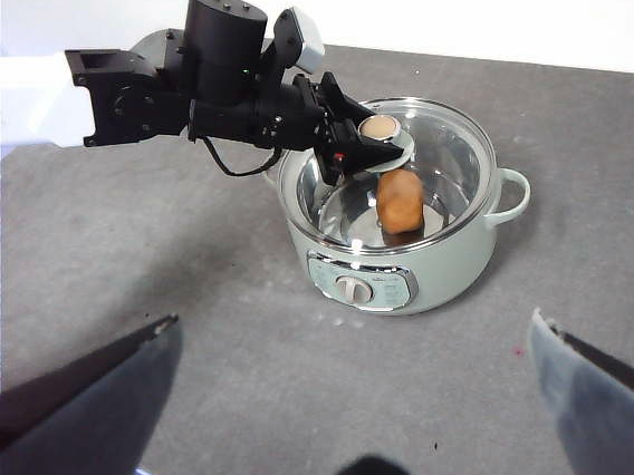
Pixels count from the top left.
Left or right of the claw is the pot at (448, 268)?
Right
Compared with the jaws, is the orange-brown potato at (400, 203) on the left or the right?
Right
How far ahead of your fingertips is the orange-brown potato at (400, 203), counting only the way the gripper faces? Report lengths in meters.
0.421 m
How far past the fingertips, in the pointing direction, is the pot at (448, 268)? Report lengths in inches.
13.8 in
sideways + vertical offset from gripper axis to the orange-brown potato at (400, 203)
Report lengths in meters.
0.039 m right, 0.102 m down
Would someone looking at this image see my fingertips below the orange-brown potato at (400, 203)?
Yes
